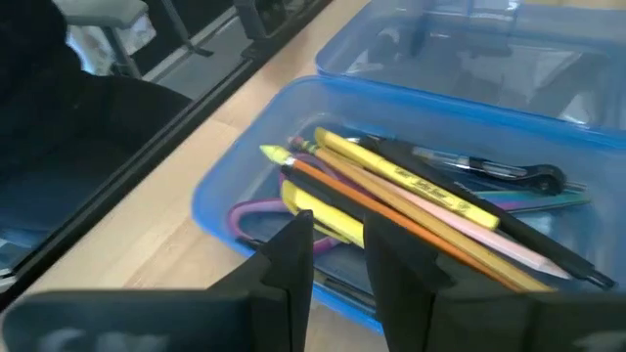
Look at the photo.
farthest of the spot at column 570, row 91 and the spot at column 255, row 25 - The spot at column 255, row 25.
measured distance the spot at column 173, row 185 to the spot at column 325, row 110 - 13.6 cm.
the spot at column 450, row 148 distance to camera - 21.2 cm.
